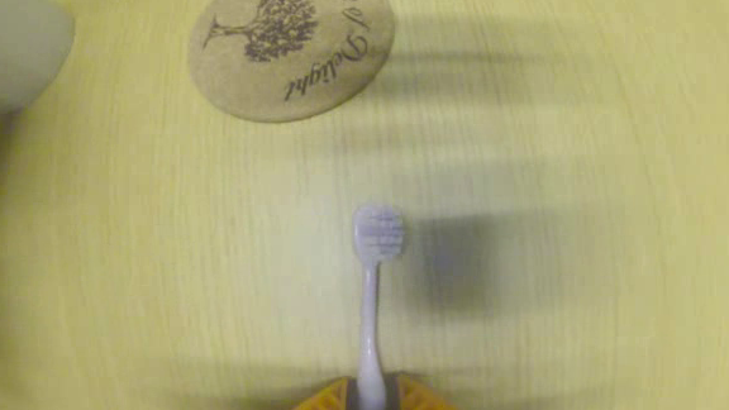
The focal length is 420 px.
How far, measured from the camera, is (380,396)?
127 mm

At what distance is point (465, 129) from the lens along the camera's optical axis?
14.6cm

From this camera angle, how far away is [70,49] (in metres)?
0.164

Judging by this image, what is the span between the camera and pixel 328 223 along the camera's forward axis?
144 millimetres

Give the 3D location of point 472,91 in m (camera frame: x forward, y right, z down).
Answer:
(0.148, 0.040, -0.049)

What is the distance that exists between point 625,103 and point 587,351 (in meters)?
0.114

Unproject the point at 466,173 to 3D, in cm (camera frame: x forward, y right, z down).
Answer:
(14.4, 3.6, -1.3)

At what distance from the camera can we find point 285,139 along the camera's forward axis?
0.491ft

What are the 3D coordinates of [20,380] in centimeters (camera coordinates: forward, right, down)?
(14.1, -18.1, 9.7)

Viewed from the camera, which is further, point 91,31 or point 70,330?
point 91,31

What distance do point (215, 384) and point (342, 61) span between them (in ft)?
0.483

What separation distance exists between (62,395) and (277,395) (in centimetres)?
11.6

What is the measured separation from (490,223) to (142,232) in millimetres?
131

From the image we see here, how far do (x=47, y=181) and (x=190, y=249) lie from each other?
0.090 meters

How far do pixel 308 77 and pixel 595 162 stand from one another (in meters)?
0.114

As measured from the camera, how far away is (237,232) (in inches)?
5.72

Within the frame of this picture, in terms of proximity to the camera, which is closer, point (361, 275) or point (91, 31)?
point (361, 275)

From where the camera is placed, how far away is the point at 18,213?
0.153m

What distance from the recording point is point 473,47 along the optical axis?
15.0 centimetres

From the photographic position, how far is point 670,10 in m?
0.149

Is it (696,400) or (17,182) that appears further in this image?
(17,182)
